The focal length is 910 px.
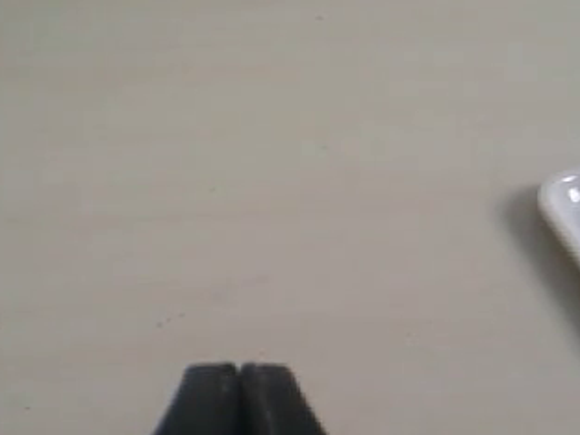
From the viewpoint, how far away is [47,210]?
0.442 meters

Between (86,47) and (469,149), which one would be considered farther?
(86,47)

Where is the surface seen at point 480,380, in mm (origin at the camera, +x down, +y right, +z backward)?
(63, 73, -360)

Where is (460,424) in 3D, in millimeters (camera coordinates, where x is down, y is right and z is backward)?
(76, 62, -342)

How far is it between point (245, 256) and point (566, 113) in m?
0.217

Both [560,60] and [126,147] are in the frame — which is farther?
[560,60]

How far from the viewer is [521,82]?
1.802 feet

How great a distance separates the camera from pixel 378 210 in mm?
445

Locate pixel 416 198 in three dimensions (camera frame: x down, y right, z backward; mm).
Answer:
(-9, 62, -454)

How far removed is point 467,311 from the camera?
15.34 inches

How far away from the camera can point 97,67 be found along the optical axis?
56.1 centimetres

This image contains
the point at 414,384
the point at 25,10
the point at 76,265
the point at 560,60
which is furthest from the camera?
the point at 25,10

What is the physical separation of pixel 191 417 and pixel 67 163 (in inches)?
15.50

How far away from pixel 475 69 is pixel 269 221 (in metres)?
0.197

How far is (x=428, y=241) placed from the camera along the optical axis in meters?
0.427

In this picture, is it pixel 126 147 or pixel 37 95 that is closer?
pixel 126 147

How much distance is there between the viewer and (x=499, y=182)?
46.5 cm

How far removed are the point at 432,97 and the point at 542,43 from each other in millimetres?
103

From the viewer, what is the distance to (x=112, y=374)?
0.357m

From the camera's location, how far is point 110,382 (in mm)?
354

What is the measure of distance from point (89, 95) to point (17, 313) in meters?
0.188

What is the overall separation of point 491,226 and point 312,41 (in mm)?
213

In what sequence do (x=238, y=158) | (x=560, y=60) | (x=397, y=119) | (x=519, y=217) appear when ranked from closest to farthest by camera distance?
(x=519, y=217) < (x=238, y=158) < (x=397, y=119) < (x=560, y=60)
